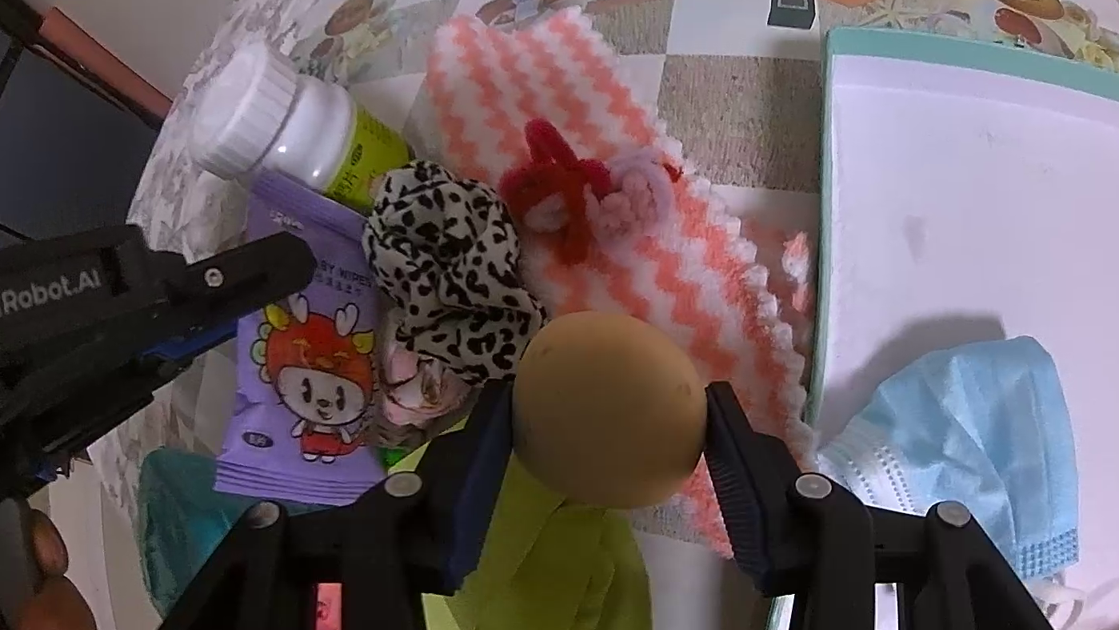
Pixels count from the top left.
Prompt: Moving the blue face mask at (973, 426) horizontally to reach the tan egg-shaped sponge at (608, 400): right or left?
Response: Left

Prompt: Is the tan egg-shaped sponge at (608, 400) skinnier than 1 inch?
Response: No

